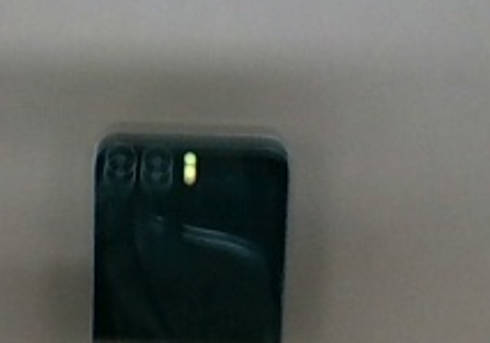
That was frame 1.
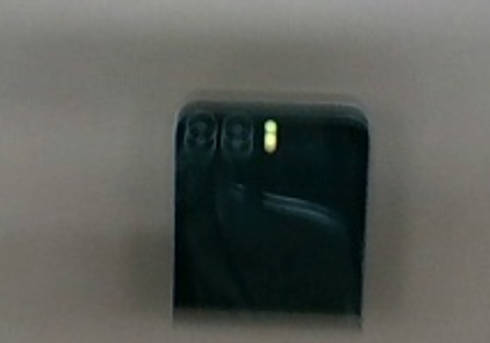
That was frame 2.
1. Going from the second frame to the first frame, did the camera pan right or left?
right
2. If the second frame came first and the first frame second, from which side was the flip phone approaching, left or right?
right
